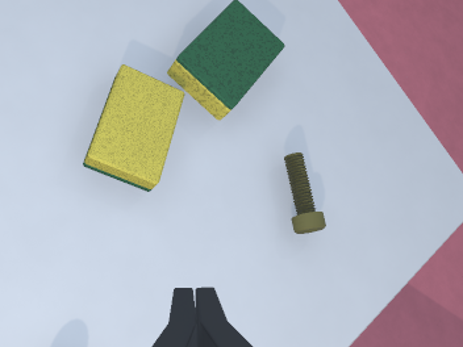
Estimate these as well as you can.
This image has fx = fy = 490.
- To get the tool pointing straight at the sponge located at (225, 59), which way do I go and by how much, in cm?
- 5 cm right, then 5 cm up
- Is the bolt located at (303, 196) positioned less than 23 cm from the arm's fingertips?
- No
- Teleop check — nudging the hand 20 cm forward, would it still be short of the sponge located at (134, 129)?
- Yes
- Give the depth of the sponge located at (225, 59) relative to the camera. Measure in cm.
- 49 cm
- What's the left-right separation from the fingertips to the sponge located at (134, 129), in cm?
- 3 cm left
